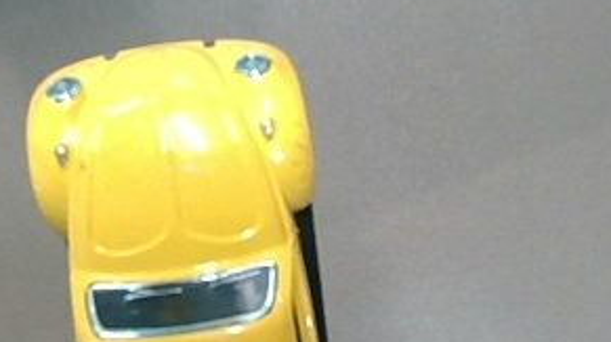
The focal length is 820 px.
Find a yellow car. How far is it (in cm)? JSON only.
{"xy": [169, 150], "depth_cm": 12.6}
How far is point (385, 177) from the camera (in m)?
0.28
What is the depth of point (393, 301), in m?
0.29
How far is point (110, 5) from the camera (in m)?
0.27
